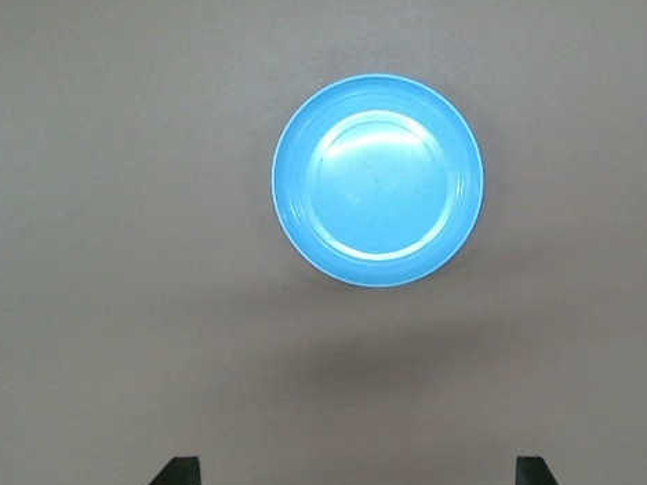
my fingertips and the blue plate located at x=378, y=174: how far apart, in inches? 15.0
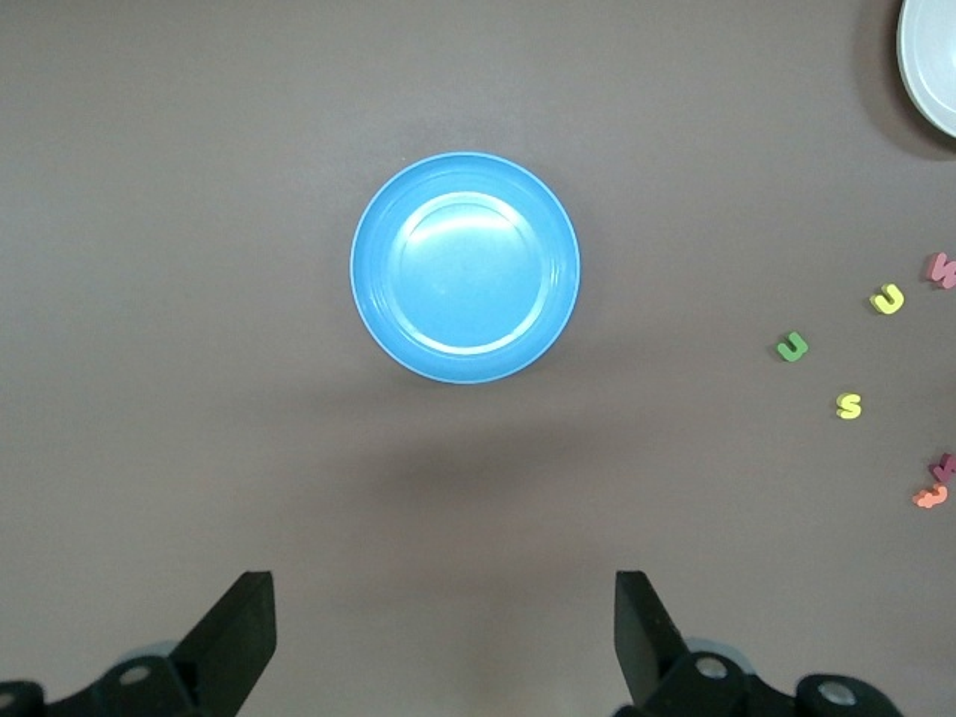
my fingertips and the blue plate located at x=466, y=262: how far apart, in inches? 15.0
